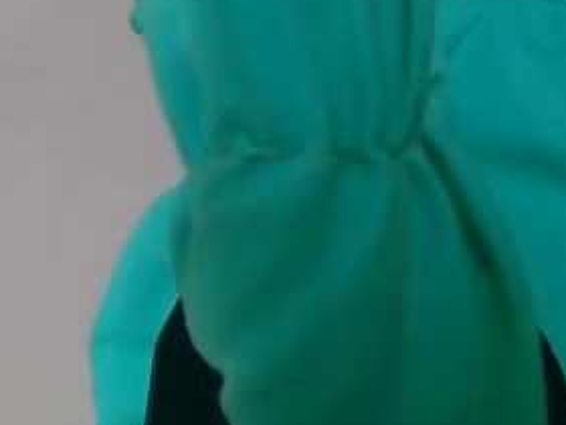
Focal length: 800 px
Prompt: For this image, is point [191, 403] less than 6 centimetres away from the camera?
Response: Nope.

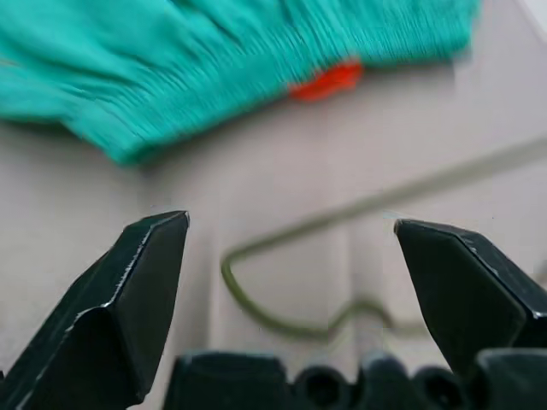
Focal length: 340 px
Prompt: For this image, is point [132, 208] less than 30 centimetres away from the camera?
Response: Yep.

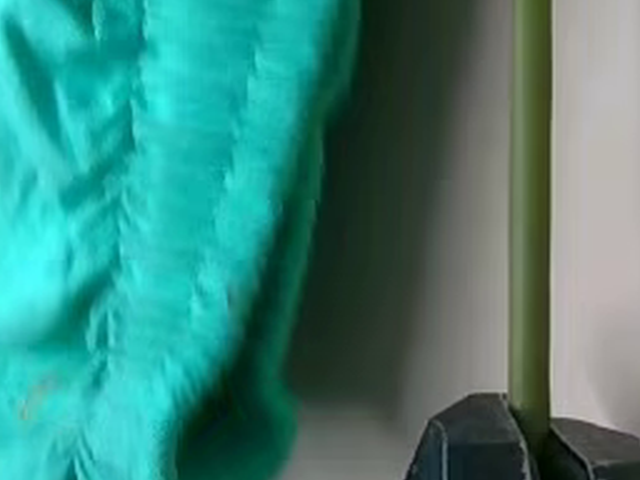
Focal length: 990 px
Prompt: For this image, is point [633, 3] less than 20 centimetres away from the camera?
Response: Yep.

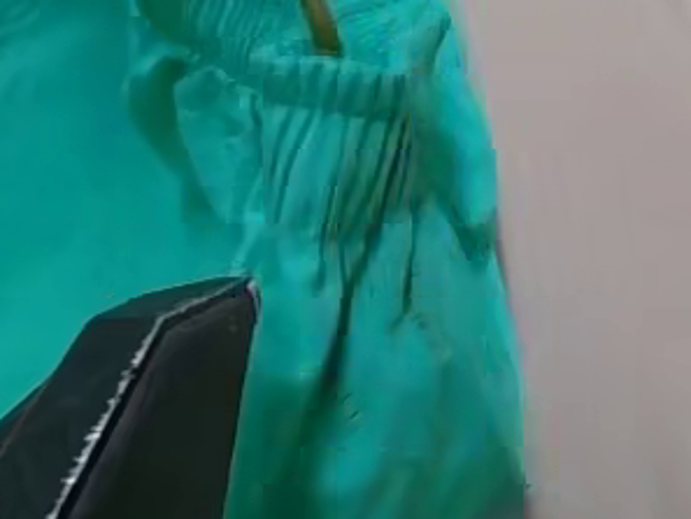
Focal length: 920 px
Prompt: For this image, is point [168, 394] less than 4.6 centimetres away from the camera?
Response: Nope.

